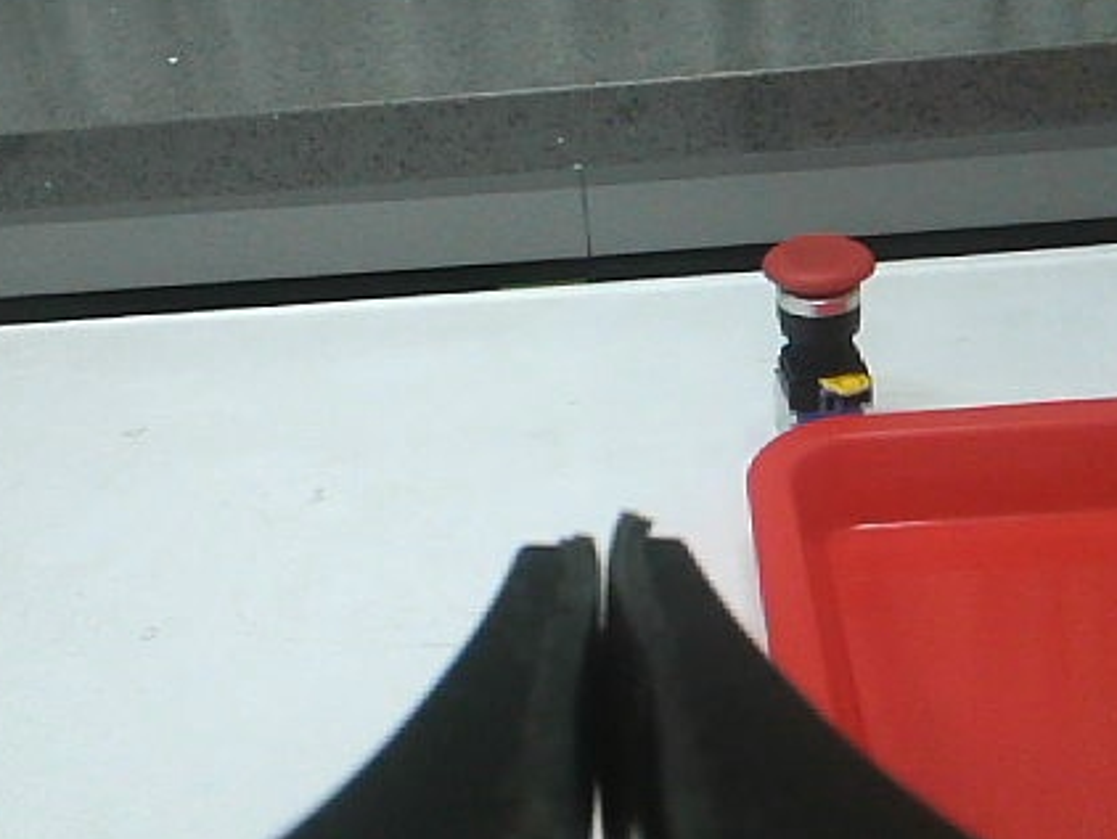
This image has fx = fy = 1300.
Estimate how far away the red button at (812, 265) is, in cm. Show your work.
Real span ≈ 3.7 cm
Endpoints: (763, 265), (874, 265)
Span in pixels = 874 − 763 = 111 px
Depth = focal length × real span ÷ span in pixels = 1300 × 3.7 ÷ 111 = 43.3 cm
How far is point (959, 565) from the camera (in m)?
0.405
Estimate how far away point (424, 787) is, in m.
0.072
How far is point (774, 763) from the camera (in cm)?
7.5
